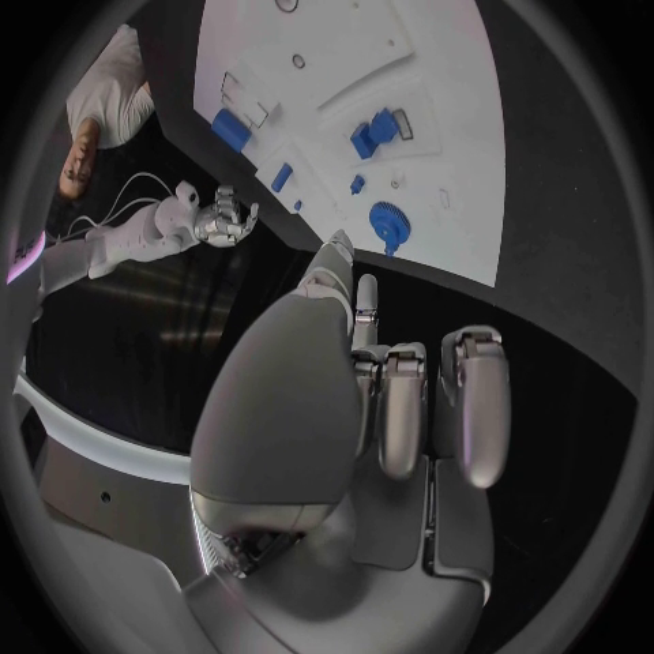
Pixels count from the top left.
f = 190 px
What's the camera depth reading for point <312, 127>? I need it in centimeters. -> 16 cm, roughly.
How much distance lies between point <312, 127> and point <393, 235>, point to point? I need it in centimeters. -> About 15 cm.
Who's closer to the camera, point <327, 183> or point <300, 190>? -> point <327, 183>
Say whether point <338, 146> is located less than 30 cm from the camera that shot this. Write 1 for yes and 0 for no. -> 1
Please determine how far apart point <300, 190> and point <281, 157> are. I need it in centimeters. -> It's about 6 cm.
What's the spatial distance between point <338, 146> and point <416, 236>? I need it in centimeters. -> About 14 cm apart.
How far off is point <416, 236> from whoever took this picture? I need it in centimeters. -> Somewhere near 22 cm.
